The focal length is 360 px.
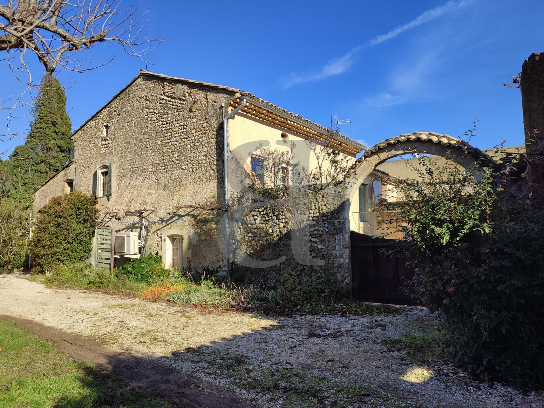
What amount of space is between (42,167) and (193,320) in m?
21.1

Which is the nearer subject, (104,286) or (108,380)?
(108,380)

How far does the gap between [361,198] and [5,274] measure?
48.8ft

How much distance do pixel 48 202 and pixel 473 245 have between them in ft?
56.9

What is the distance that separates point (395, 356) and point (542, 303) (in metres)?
1.76

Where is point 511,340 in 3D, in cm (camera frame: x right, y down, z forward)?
(231, 132, 347)

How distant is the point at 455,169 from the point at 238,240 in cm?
638

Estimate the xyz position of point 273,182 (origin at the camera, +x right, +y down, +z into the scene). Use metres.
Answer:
(0.05, -0.55, 9.45)

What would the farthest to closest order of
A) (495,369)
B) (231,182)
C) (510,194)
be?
(231,182)
(510,194)
(495,369)

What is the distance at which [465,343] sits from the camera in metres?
3.74

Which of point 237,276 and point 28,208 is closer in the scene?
point 237,276

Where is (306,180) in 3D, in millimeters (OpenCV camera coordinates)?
(897, -624, 9383)

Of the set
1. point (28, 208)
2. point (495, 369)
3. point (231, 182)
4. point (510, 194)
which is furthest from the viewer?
point (28, 208)

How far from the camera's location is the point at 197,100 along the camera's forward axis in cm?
1102

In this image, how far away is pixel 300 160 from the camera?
12.2 metres

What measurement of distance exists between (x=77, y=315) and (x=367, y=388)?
6.27m

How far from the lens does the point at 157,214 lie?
11.8 meters

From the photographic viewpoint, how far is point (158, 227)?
11.7m

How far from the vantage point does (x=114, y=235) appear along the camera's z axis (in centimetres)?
1212

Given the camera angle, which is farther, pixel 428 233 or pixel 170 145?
pixel 170 145

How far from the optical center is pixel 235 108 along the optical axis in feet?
34.0

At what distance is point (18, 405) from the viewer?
10.6 feet

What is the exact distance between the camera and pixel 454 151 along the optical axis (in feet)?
20.7
